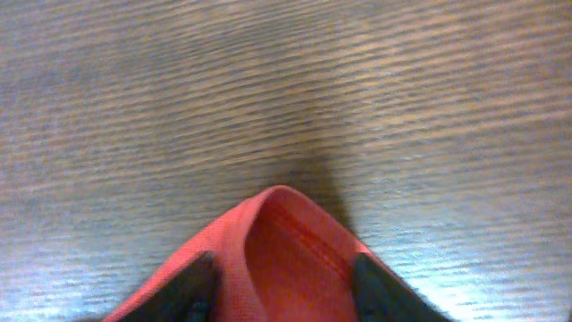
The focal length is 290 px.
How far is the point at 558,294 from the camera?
95 mm

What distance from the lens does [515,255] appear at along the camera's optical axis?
0.312 feet

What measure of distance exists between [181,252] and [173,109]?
5.0cm

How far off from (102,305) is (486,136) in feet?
0.487

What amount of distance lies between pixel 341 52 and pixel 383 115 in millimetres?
25

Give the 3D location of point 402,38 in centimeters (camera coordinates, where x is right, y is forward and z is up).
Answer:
(3.9, 9.3, 3.9)

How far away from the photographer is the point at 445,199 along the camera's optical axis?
0.095m

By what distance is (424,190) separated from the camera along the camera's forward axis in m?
0.096

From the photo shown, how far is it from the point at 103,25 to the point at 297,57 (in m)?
0.069

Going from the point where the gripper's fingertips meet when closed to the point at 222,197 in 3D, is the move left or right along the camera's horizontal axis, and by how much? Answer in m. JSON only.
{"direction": "left", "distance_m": 0.021}

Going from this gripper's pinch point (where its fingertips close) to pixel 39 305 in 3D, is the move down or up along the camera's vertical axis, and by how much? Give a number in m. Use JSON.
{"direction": "down", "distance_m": 0.021}

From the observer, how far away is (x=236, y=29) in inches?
3.82

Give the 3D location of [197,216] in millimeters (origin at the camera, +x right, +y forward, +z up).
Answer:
(-31, 103, -20)

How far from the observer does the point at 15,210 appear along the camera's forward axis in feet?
0.354

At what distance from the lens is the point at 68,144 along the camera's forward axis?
4.12 inches

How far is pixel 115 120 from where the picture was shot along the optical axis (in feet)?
0.336

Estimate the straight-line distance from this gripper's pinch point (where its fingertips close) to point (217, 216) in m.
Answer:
0.028

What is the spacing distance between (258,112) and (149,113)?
3.9 cm

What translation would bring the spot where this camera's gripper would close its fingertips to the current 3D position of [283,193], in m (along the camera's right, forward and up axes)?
(0.000, 0.000, 0.024)

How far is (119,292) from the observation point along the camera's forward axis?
0.350ft

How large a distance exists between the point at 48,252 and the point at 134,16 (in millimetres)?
93

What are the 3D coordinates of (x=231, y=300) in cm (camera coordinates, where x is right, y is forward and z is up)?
(-1.5, 8.3, -4.0)
